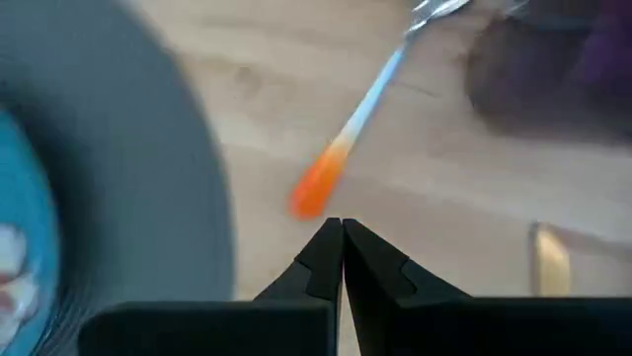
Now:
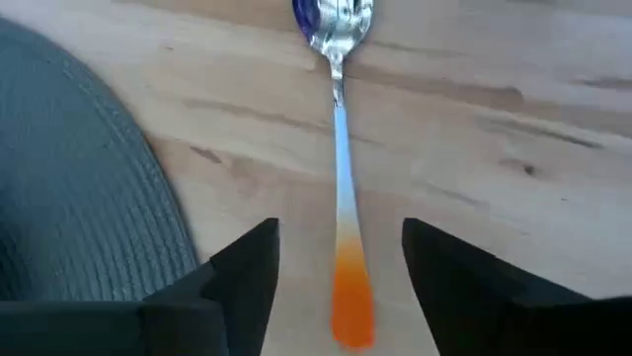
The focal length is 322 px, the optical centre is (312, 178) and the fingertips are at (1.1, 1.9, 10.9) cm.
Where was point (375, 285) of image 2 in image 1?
[342, 180]
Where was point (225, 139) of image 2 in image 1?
[241, 51]
